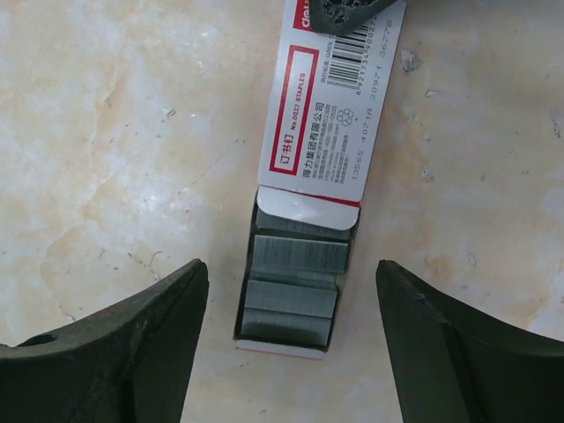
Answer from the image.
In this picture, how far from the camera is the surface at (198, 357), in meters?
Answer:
0.170
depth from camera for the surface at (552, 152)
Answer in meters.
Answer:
0.145
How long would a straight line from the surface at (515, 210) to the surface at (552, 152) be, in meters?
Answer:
0.027
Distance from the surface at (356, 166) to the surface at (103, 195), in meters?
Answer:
0.098
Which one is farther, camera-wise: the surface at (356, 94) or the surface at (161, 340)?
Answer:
surface at (356, 94)
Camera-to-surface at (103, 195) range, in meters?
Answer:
0.151
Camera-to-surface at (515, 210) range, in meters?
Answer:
0.151
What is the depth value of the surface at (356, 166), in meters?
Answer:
0.141
